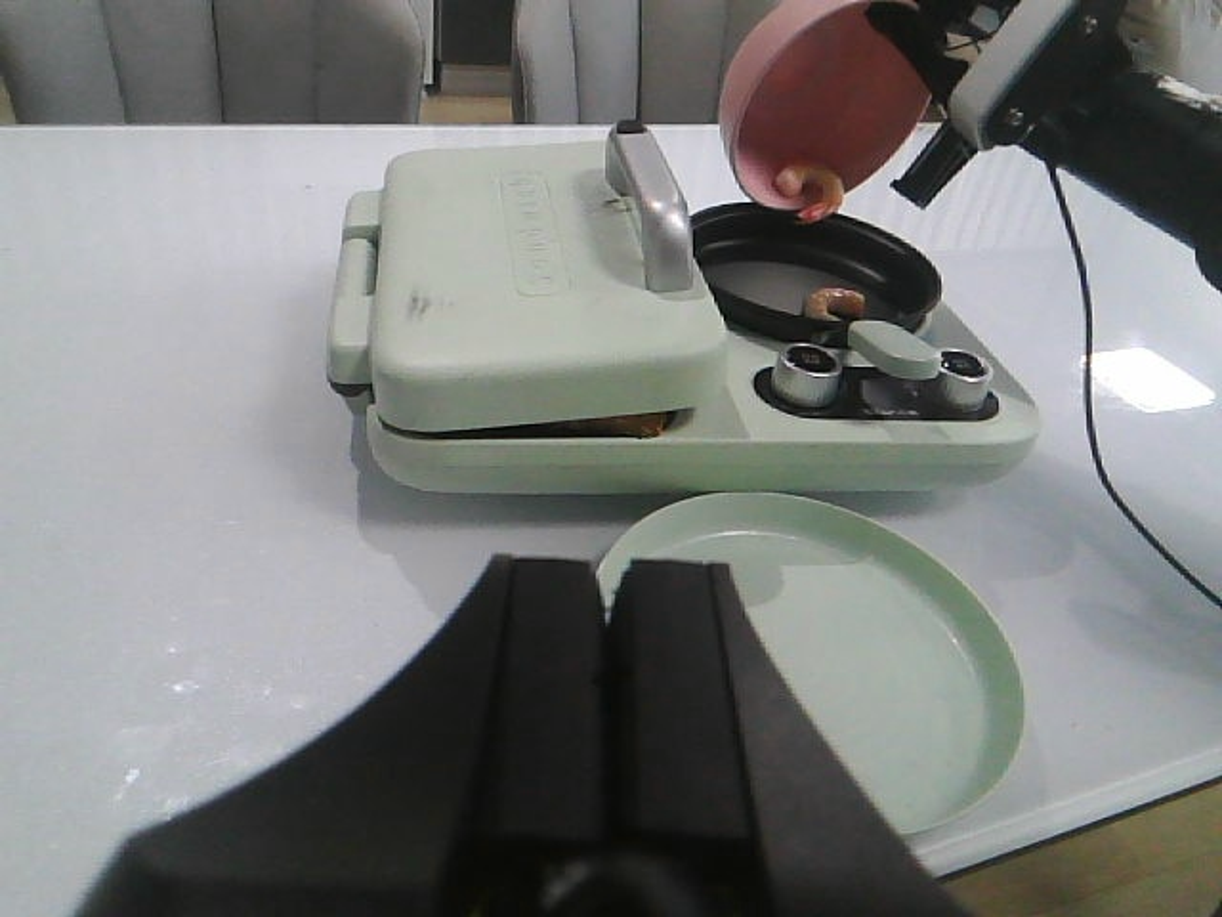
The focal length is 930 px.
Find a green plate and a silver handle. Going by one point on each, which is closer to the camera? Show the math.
Green plate: at (888, 650), depth: about 41.5 cm
Silver handle: at (638, 172), depth: about 46.2 cm
Comparison: 41.5 < 46.2
Answer: green plate
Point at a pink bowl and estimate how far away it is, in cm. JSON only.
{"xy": [816, 90], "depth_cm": 55.2}
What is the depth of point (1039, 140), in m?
0.441
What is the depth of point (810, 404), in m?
0.463
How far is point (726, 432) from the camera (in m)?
0.444
